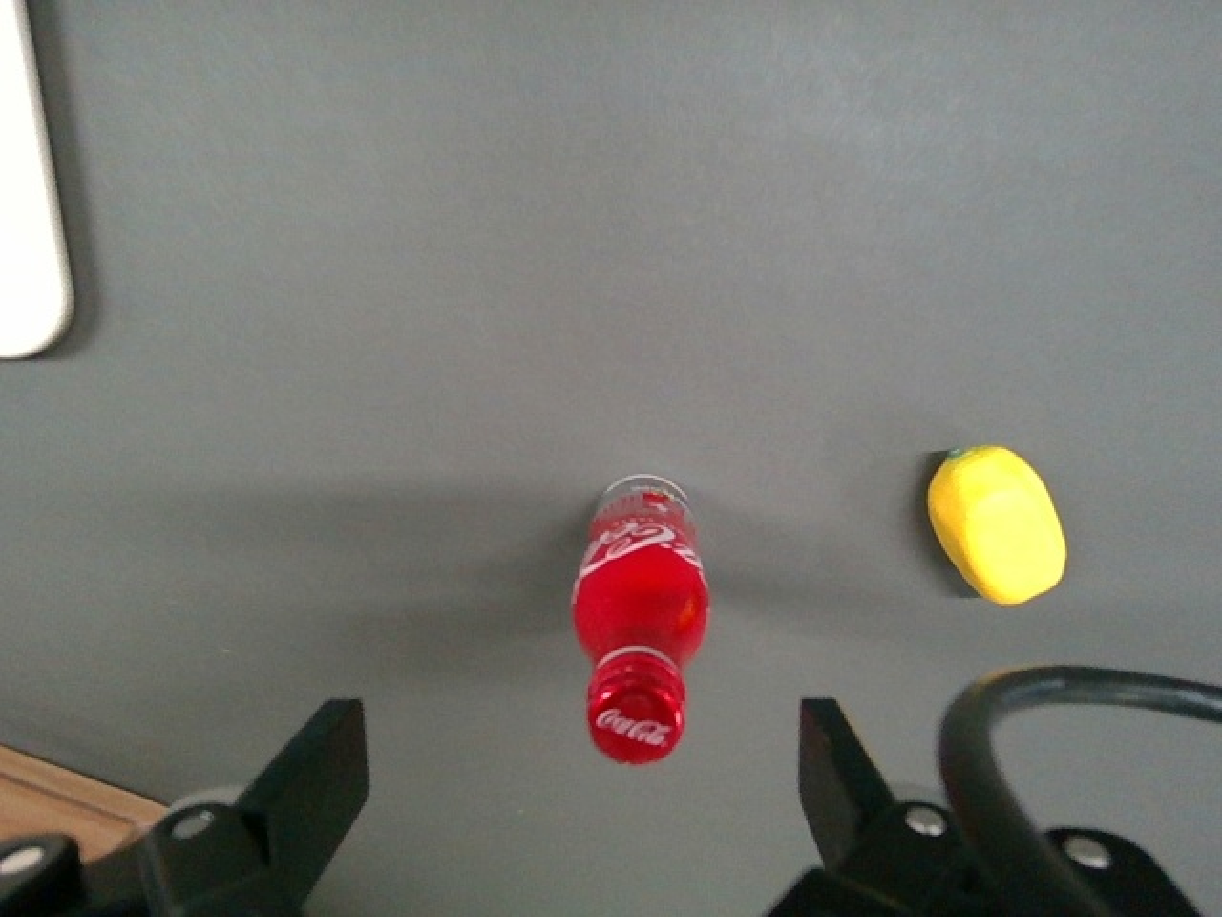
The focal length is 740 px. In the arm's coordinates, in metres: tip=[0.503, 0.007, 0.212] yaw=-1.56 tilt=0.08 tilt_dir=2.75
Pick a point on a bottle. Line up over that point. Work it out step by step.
Bottle: pixel (642, 591)
Where the gripper would land: (600, 563)
Offset right in the picture ~ 0.014 m
Offset up in the picture ~ -0.003 m
Picture right, in the arm's axes = (cos(yaw), sin(yaw)) = (cos(-1.56), sin(-1.56)) = (0.011, -1.000)
Picture up, in the arm's axes = (-sin(yaw), cos(yaw)) = (1.000, 0.011)
Move = offset right * picture right + offset up * picture up = 0.014 * (0.011, -1.000) + (-0.003) * (1.000, 0.011) = (-0.003, -0.014) m
Goal = tip + move = (0.503, 0.007) + (-0.003, -0.014) = (0.500, -0.007) m
Distance to move = sqrt((-0.003)**2 + (-0.014)**2) = 0.014 m
Lined up before the move (within 0.02 m)? 0.014 < 0.02, so yes
